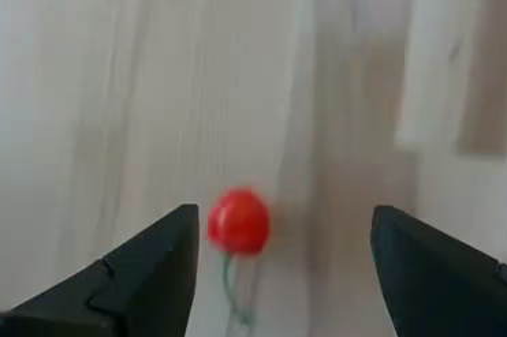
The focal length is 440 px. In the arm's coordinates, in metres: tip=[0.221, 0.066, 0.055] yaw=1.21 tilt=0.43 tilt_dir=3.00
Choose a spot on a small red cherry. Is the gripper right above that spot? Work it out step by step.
Small red cherry: at (238, 220)
Where the gripper would land: (298, 211)
Offset right in the image ≈ -0.022 m
Offset up in the image ≈ -0.002 m
Image right, in the arm's axes = (cos(yaw), sin(yaw)) = (cos(1.21), sin(1.21)) = (0.353, 0.936)
Image up, in the arm's axes = (-sin(yaw), cos(yaw)) = (-0.936, 0.353)
Move = offset right · image right + offset up · image up = -0.022 · (0.353, 0.936) + (-0.002) · (-0.936, 0.353) = (-0.006, -0.021) m
Goal = tip + move = (0.221, 0.066) + (-0.006, -0.021) = (0.215, 0.045) m
Length of the move = √((-0.006)² + (-0.021)²) = 0.022 m
Lined up (within 0.02 m)? 0.022 ≥ 0.02, so no
